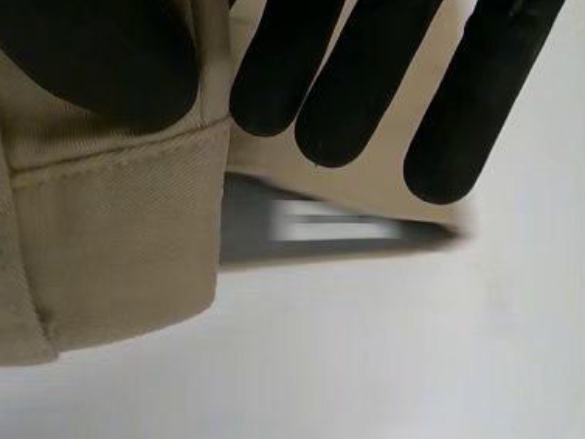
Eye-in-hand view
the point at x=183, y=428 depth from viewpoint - 9 inches
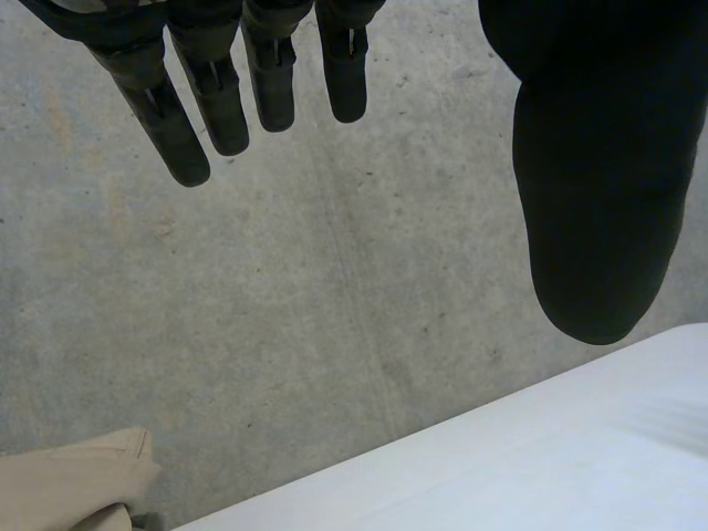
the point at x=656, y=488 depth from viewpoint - 16 inches
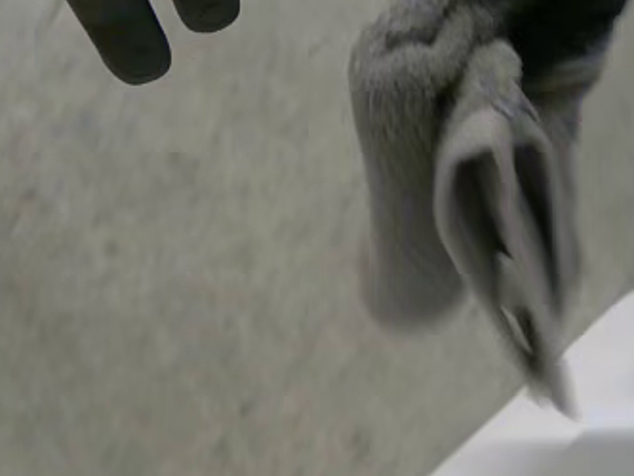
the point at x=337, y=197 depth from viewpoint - 31 inches
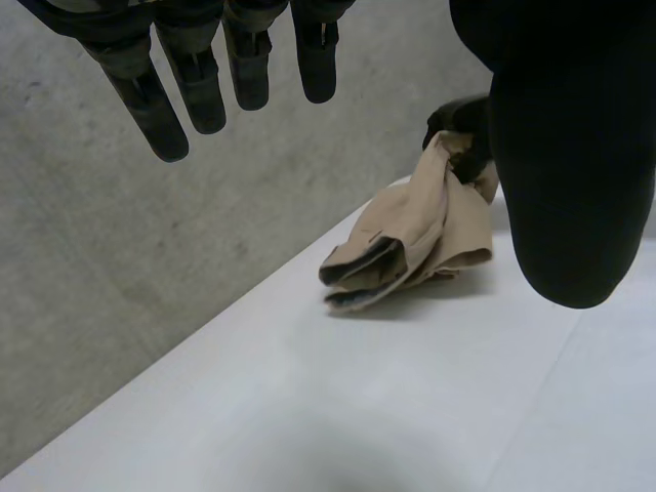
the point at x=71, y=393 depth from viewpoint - 22 inches
